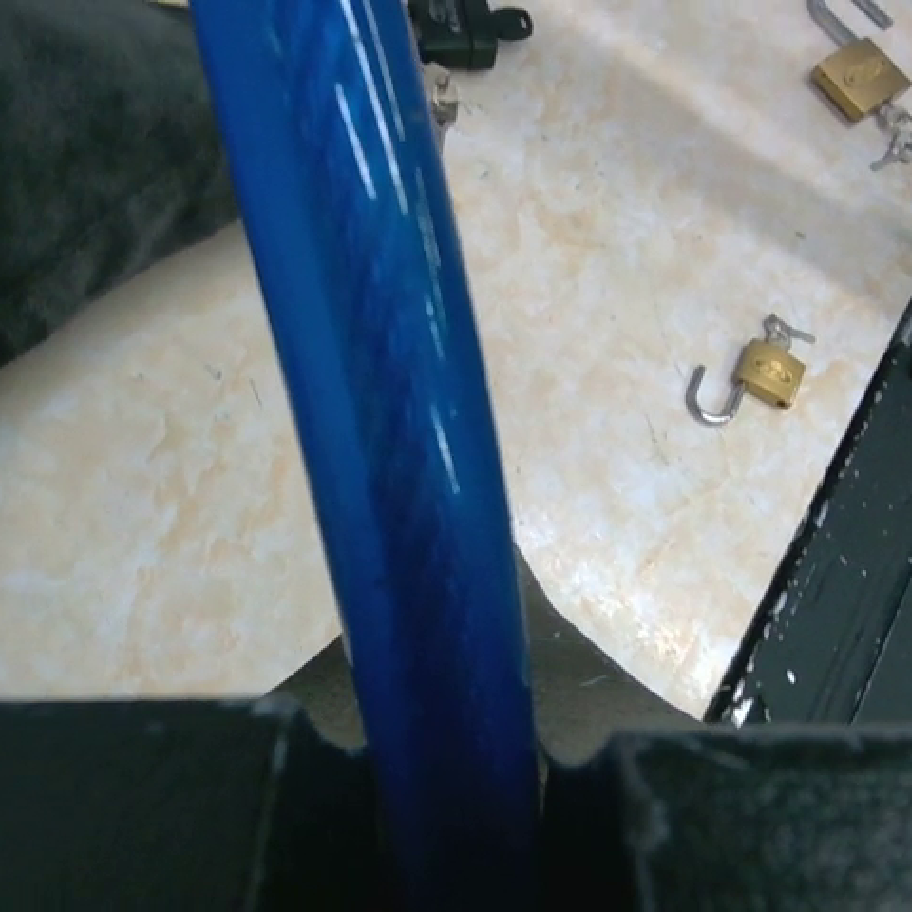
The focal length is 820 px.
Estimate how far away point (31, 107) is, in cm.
29.6
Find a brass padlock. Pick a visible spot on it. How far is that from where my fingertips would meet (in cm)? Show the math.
Where the fingertips would meet: pixel (467, 563), depth: about 14.9 cm
Brass padlock: pixel (859, 76), depth: about 59.1 cm
Forward = object depth - fingertip depth = 59.1 - 14.9 = 44.2 cm
Right of the fingertips: about 28.5 cm
Down from the fingertips: about -29.5 cm
Straight-line distance = sqrt(forward^2 + right^2 + down^2) = sqrt(44.2^2 + 28.5^2 + (-29.5)^2) = 60.3 cm
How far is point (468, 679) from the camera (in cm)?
7.0
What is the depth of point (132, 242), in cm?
34.6
